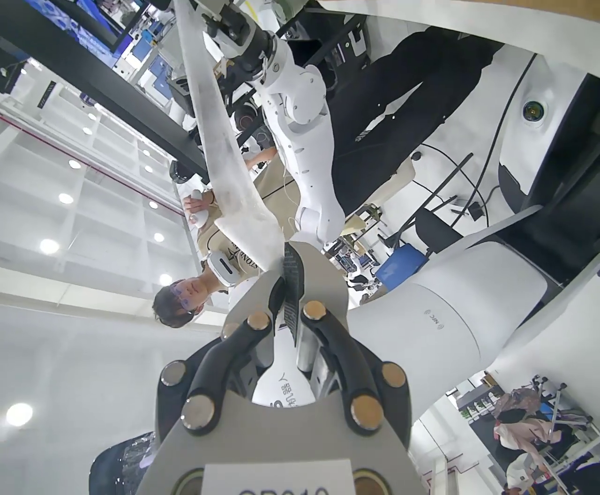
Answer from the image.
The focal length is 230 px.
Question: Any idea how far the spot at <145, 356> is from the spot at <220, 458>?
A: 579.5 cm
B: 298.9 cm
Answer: B

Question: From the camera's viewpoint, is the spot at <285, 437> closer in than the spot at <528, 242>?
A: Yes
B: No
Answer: A

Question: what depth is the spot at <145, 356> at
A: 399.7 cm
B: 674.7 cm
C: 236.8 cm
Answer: C

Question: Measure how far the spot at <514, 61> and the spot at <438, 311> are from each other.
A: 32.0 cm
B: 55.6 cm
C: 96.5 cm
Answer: C

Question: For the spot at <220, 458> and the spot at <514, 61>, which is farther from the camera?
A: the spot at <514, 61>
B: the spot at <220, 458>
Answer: A

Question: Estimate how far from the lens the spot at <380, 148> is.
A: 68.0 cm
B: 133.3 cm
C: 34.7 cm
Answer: A

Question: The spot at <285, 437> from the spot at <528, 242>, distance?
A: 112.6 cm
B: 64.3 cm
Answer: B

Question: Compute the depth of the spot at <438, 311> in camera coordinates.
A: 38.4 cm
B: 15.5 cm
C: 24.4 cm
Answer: A

